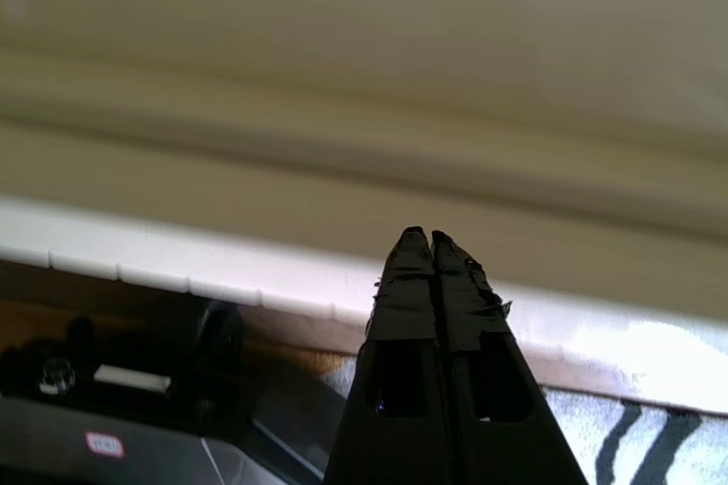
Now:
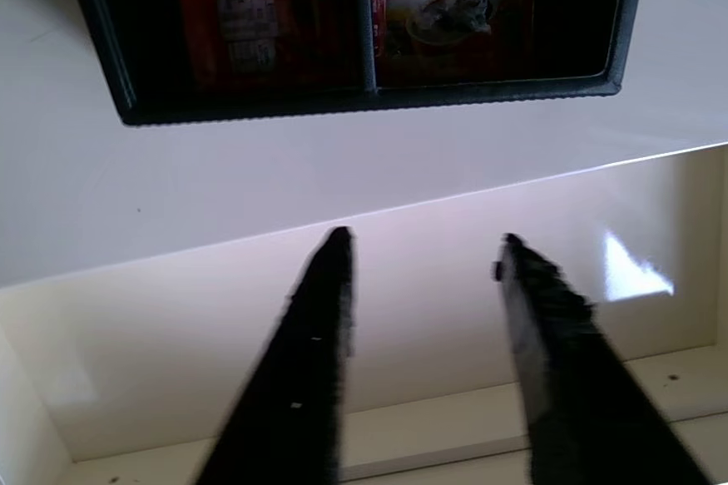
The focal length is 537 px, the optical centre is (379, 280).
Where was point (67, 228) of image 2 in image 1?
out of view
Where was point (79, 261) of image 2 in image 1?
out of view
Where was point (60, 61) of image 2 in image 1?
out of view
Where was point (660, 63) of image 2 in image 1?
out of view
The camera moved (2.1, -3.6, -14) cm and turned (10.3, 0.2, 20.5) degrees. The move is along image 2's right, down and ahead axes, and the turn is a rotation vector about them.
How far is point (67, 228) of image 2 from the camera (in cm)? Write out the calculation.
Match in image 1: out of view, so can't triangulate
Depth ≈ 23.9 cm
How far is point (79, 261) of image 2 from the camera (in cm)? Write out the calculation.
Match in image 1: out of view, so can't triangulate
Depth ≈ 24.5 cm
